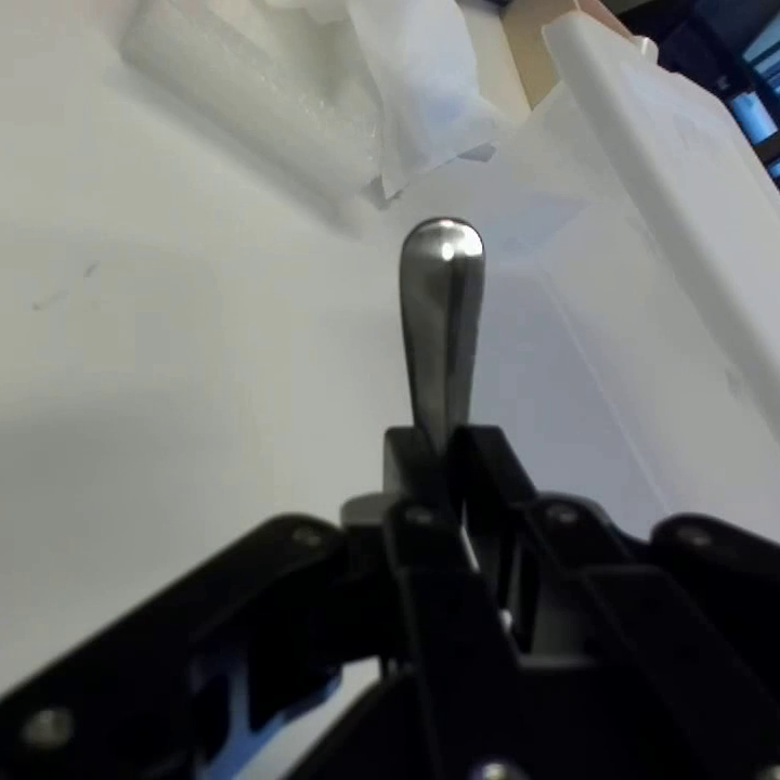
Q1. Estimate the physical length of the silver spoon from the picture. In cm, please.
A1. 5.0

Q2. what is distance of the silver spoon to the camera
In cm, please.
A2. 16.9

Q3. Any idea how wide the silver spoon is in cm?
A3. 1.6

